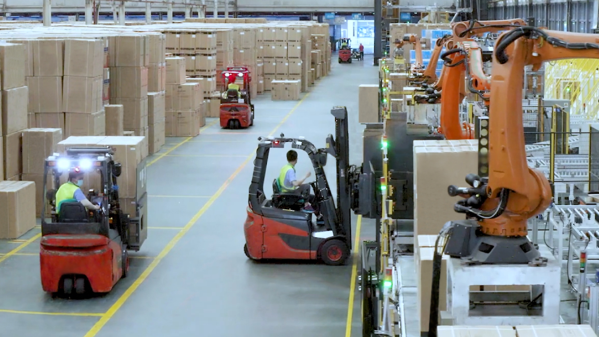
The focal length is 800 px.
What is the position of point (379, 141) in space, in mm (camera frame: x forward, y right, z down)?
(12531, 1246, -420)

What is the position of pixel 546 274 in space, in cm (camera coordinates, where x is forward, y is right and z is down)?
(479, 147, 63)

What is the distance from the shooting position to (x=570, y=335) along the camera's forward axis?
421 centimetres

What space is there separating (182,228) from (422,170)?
8.41 meters

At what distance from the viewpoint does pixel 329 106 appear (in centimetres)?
3222

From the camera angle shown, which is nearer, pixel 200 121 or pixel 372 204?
pixel 372 204

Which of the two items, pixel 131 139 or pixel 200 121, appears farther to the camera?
pixel 200 121

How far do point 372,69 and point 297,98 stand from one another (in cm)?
1846

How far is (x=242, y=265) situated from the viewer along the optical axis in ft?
39.3

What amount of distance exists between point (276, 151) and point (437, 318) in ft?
55.3

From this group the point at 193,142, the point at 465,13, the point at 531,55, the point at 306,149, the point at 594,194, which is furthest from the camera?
the point at 465,13

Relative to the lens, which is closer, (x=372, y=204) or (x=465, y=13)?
(x=372, y=204)

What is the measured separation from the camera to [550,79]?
23125 millimetres

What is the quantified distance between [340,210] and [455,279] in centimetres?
735

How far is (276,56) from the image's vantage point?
37156 millimetres

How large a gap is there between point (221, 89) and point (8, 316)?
19651mm

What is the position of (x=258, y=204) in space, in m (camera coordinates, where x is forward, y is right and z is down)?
(11.88, -0.61, 0.54)

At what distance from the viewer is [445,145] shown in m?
6.48

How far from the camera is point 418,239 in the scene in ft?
19.6

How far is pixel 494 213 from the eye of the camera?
16.0 ft

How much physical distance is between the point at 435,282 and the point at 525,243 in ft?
2.04

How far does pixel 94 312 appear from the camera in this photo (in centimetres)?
997

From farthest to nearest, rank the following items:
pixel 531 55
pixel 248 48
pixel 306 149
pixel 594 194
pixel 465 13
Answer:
1. pixel 465 13
2. pixel 248 48
3. pixel 306 149
4. pixel 594 194
5. pixel 531 55
